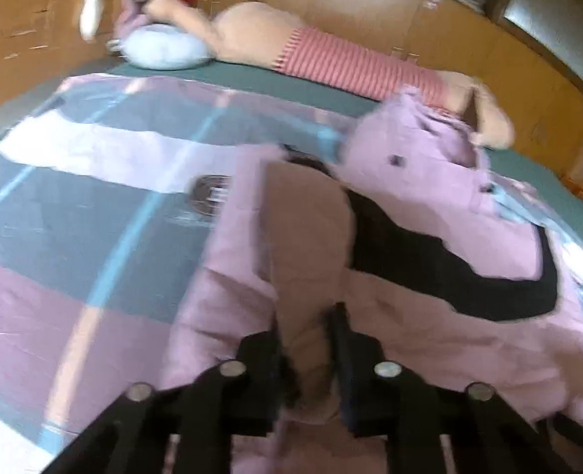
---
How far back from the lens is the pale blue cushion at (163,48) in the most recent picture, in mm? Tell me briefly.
Roughly 602 mm from the viewpoint.
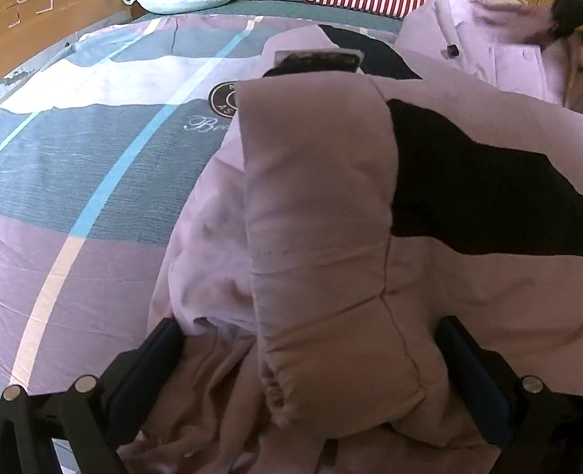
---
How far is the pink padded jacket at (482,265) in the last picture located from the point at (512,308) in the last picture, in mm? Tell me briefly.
25 mm or so.
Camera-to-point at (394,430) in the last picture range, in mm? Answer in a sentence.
The point at (394,430) in the last picture sits about 84 mm away.
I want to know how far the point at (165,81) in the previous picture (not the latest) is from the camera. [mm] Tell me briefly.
Roughly 560 mm from the viewpoint.
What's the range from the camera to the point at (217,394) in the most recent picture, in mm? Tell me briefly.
Roughly 93 mm.
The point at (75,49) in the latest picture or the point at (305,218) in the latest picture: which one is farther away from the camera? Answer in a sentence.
The point at (75,49) in the latest picture is more distant.
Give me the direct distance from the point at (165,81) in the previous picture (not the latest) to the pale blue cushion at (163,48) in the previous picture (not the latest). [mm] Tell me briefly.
I get 142 mm.
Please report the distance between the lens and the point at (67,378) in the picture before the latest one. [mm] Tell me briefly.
Around 153 mm.
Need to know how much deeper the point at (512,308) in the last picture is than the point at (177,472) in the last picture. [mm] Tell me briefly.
22 mm.
